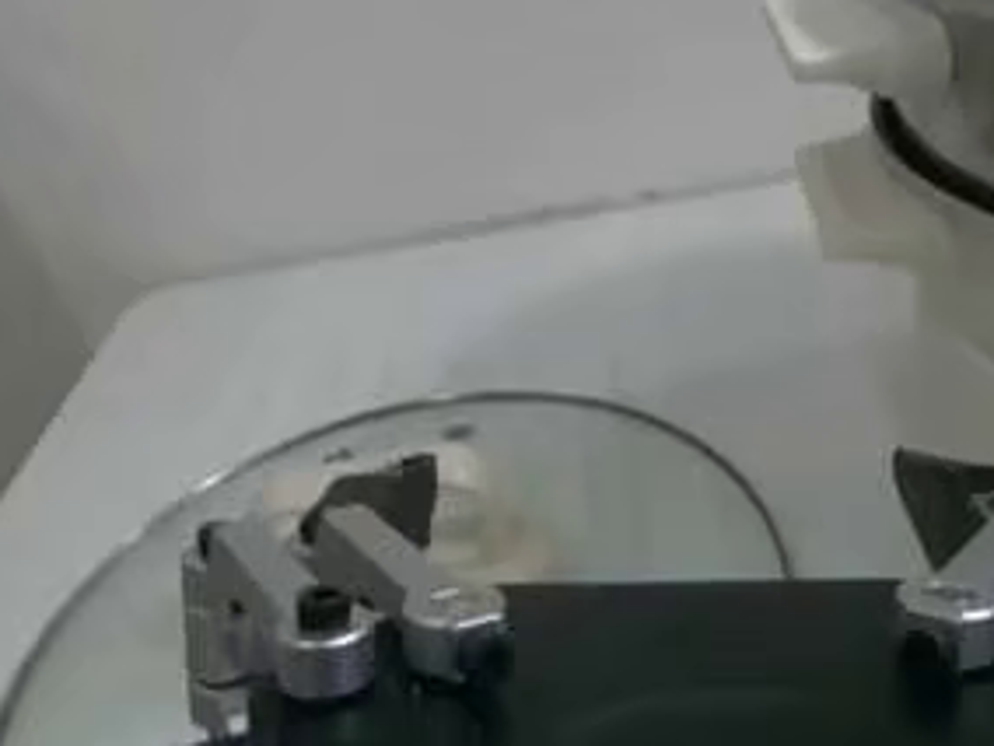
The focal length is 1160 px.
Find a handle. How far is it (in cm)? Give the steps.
Pixel: (859, 33)
Edges: (790, 63), (936, 15)
Size in pixels = sqrt((936 - 790)**2 + (63 - 15)**2) = 154 px
Real size ~ 4.4 cm
Depth = focal length * real size / size in pixels = 1160 * 4.4 / 154 = 33.1 cm
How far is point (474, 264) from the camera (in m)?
0.693
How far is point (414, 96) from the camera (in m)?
0.704
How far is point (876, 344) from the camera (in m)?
0.546
